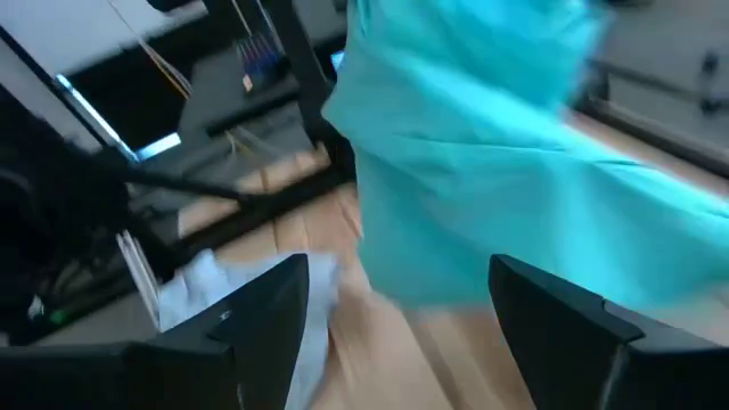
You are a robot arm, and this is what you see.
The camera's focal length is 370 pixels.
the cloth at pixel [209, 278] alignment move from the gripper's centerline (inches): 8.5 to the left and 7.7 down
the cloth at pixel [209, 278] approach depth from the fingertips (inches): 12.3
